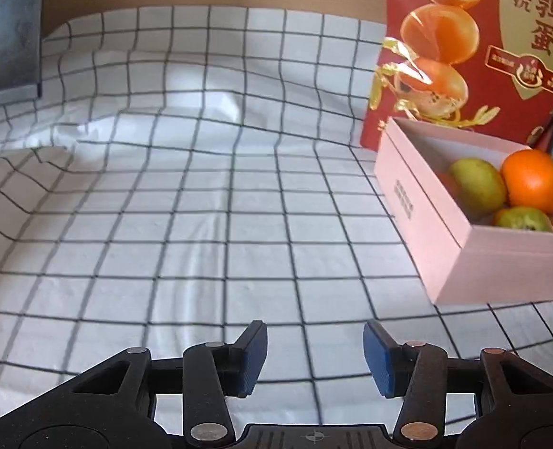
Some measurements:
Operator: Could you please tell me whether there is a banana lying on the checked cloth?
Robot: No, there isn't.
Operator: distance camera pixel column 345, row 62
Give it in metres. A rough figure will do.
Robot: approx. 0.42 metres
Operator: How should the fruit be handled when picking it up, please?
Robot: Gently, to avoid bruising it.
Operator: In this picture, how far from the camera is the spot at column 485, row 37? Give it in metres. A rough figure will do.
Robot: approx. 0.30 metres
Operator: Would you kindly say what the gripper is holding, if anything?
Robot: Nothing; its jaws are empty.
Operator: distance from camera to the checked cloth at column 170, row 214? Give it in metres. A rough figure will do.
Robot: approx. 0.29 metres
